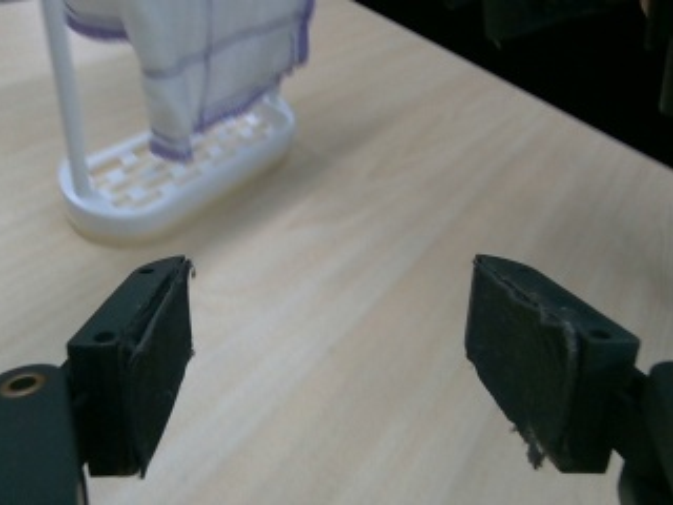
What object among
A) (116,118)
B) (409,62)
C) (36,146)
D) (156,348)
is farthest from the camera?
(409,62)

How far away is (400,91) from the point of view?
445 mm

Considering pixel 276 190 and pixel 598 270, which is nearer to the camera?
pixel 276 190

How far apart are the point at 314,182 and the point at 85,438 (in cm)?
26.8

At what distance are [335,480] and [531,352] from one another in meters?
0.14

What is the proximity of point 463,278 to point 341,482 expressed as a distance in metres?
0.15

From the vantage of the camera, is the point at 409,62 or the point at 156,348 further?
the point at 409,62

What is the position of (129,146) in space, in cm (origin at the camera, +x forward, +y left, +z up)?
(27.1, 12.8, 6.6)

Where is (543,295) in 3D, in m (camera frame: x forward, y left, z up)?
(0.082, -0.036, -0.007)

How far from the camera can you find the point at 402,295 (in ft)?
0.90

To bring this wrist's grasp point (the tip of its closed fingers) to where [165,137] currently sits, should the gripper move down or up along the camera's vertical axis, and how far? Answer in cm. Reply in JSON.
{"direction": "up", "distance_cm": 5.9}

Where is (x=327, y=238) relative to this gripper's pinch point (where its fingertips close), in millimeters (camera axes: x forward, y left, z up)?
(173, 5, 16)

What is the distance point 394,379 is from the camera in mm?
235

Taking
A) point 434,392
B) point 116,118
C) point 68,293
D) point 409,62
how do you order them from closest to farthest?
point 68,293 → point 434,392 → point 116,118 → point 409,62

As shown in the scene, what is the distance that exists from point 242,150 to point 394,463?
19.5cm

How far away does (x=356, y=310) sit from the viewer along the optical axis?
0.26m

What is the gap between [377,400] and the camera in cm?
22.5

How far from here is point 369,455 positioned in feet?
0.68

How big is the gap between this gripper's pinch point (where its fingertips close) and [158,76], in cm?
12.3

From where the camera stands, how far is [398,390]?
232 mm

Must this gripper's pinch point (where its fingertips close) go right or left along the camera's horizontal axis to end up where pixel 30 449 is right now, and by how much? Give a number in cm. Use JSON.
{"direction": "left", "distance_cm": 3.4}

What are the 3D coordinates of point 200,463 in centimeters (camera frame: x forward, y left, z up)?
(18.3, 5.6, -8.7)

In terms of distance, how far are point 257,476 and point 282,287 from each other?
0.10m

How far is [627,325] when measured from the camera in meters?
0.31

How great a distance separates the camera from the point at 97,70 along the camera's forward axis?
337mm

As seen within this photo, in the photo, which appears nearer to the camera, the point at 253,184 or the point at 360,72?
the point at 253,184

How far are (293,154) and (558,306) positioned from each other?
10.87 inches
